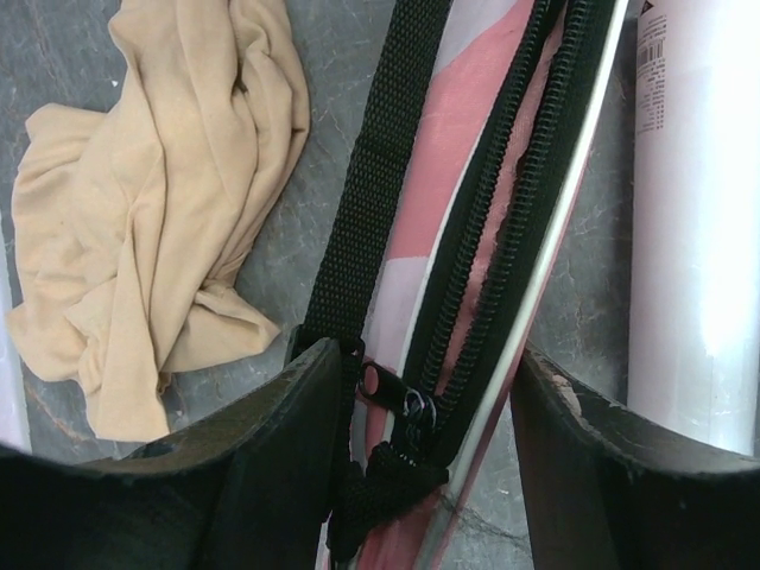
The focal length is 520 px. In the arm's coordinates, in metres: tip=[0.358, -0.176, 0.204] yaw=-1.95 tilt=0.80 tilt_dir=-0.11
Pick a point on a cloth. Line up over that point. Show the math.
Cloth: pixel (151, 178)
Where the gripper would land: (424, 350)
Gap right in the picture ≈ -0.220 m
Gap up in the picture ≈ 0.066 m
Picture right, in the arm's axes = (cos(yaw), sin(yaw)) = (cos(-1.95), sin(-1.95)) = (-0.370, -0.929)
Picture up, in the arm's axes = (-sin(yaw), cos(yaw)) = (0.929, -0.370)
Move = gap right × picture right + gap up × picture up = -0.220 × (-0.370, -0.929) + 0.066 × (0.929, -0.370) = (0.143, 0.180) m
Target = tip + move = (0.358, -0.176) + (0.143, 0.180) = (0.501, 0.004) m
Distance to move = √(0.143² + 0.180²) = 0.230 m
Already lined up (within 0.02 m)? 0.230 ≥ 0.02, so no
